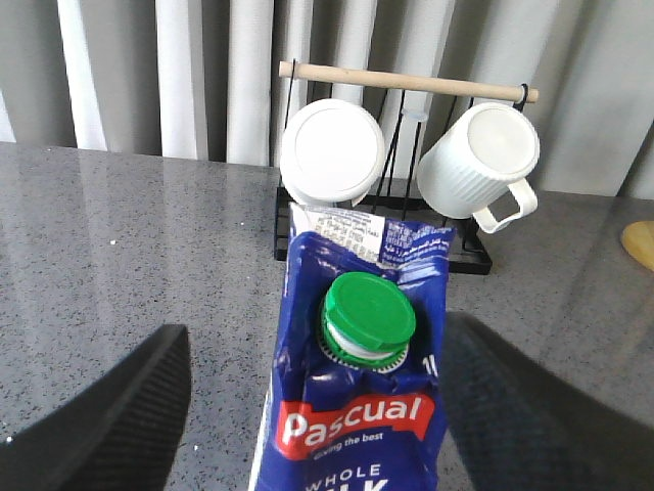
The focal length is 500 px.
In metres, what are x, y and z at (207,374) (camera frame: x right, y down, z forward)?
(-0.087, 0.111, 0.367)

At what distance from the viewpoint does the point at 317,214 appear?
0.185 m

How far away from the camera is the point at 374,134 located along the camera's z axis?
40.0 centimetres

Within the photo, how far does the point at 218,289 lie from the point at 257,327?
0.191ft

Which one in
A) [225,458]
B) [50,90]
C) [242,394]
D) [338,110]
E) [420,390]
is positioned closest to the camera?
[420,390]

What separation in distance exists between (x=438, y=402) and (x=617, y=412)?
0.296ft

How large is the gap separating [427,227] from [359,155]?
21.6cm

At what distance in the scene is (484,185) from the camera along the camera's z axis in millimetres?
424

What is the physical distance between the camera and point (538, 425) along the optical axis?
74 mm

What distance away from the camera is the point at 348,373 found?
152 millimetres

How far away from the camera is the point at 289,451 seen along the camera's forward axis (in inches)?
6.02

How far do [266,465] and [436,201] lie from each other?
0.358 m

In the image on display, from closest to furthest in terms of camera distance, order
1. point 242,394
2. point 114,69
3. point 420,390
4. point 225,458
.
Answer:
point 420,390
point 225,458
point 242,394
point 114,69

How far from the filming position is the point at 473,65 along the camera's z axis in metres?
0.618

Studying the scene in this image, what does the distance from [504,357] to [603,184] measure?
27.14 inches

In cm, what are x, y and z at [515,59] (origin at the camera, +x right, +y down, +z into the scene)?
(21.5, -18.7, 57.9)

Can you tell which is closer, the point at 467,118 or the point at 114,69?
the point at 467,118

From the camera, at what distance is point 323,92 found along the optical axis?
596 mm

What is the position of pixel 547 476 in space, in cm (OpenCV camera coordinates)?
(3.1, 3.6, 7.1)

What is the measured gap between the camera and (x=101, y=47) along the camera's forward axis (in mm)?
571

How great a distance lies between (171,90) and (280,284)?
290 millimetres

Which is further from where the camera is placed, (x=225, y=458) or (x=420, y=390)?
(x=225, y=458)

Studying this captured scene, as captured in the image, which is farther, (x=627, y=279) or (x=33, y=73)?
(x=33, y=73)
